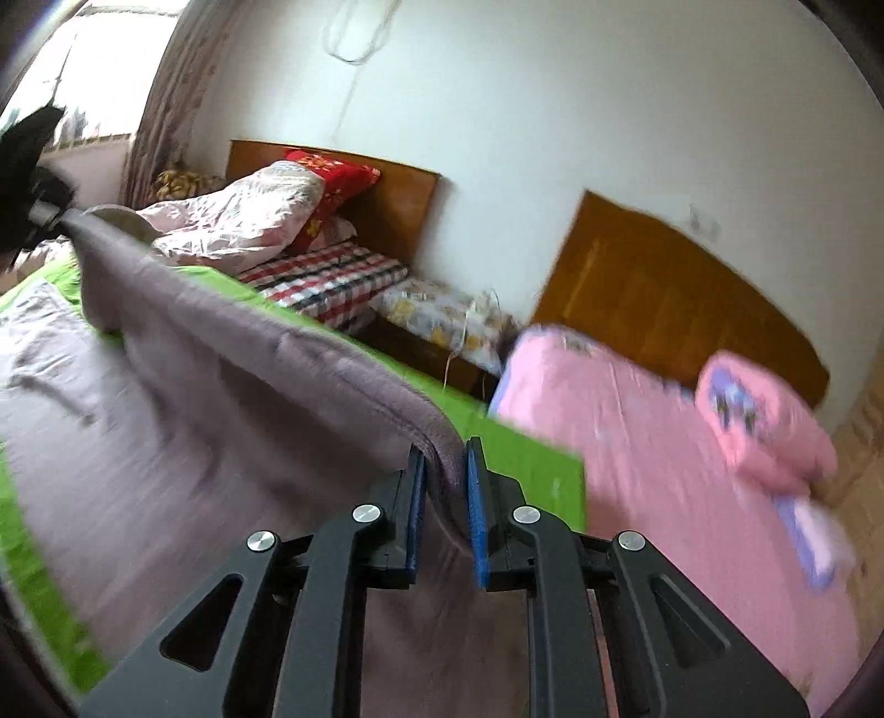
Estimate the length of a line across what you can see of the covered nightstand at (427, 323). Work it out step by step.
True span ≈ 51.3 cm
Edge pixels: (373, 299), (499, 356)
Apparent span = √((499 - 373)² + (356 - 299)²) = 138 px
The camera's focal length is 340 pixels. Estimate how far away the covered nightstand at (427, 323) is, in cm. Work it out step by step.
Distance from the camera = focal length × true span / apparent span = 340 × 51.3 / 138 = 126.4 cm
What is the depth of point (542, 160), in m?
1.246
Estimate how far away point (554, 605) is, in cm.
4.8
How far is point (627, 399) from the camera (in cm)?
94.3
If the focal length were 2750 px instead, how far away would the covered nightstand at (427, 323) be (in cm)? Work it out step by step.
Distance from the camera = focal length × true span / apparent span = 2750 × 51.3 / 138 = 1022.3 cm
